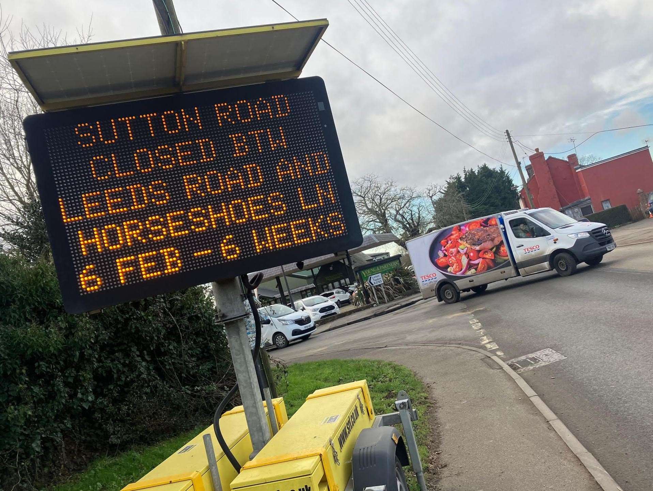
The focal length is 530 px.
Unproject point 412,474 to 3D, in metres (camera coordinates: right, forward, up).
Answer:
(0.84, 5.23, -2.24)

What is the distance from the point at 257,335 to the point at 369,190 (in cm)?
5574

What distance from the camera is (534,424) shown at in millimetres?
5777

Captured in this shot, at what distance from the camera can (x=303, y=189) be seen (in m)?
3.77

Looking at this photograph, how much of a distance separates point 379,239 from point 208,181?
37909mm

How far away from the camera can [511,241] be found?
18594mm

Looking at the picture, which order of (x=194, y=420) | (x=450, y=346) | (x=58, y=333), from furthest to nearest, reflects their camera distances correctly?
(x=450, y=346) → (x=194, y=420) → (x=58, y=333)

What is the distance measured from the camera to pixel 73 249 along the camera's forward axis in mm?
3330

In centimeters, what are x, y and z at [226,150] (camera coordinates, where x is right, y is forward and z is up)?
(-69, 370, 66)

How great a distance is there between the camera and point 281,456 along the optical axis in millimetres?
2971

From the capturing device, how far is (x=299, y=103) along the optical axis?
12.8 feet

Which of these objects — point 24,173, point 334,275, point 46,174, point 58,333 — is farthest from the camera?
point 334,275

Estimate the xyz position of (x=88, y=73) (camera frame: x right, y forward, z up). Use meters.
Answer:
(-1.55, 3.47, 1.12)

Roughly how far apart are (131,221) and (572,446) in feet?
14.3

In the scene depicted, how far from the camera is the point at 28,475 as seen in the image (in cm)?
601

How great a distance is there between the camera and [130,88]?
149 inches

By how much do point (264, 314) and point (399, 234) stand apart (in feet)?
146

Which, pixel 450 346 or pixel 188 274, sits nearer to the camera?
pixel 188 274

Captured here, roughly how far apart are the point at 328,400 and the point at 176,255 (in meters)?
1.73

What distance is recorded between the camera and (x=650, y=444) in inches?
185

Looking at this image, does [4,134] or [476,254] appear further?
[476,254]

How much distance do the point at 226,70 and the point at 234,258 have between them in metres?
1.41

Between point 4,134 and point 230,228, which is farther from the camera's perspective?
point 4,134
